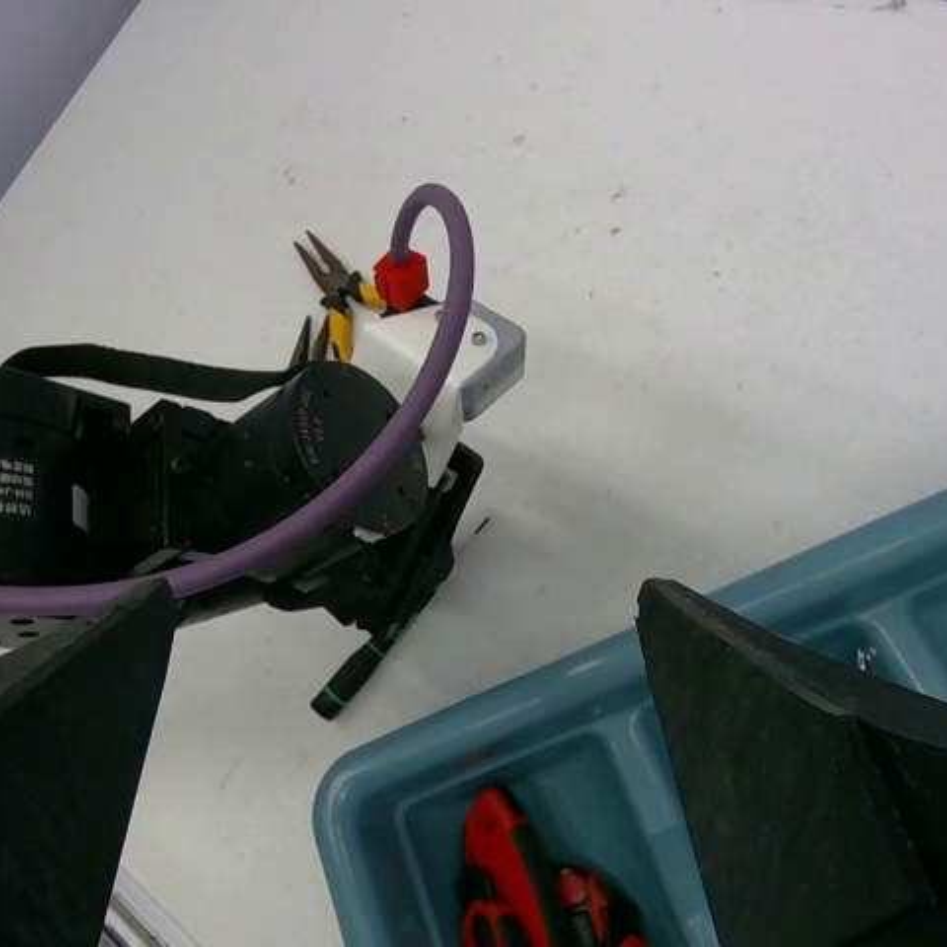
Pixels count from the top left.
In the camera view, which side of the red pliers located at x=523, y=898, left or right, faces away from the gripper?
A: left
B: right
B
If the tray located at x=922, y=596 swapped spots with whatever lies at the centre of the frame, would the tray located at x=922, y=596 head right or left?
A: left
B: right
A
